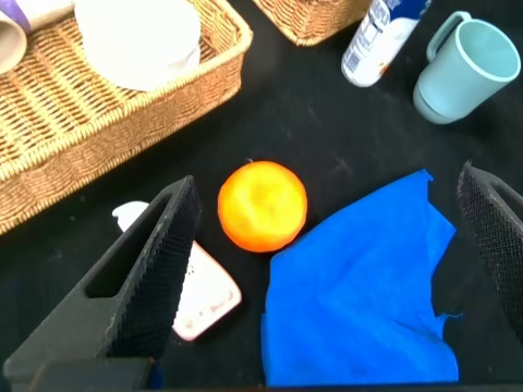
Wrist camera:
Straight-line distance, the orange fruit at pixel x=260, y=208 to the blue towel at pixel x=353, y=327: 11.7 cm.
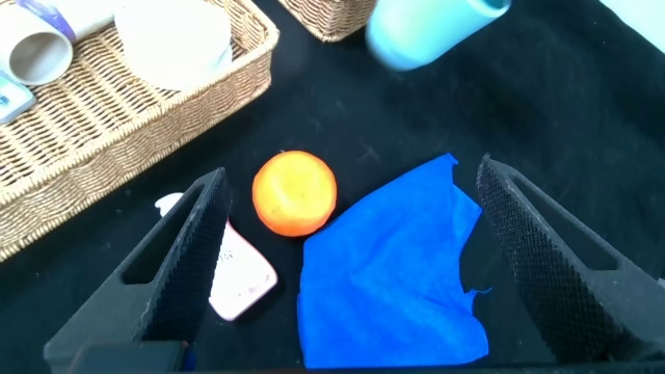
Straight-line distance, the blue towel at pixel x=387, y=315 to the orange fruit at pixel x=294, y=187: 12.8 cm.
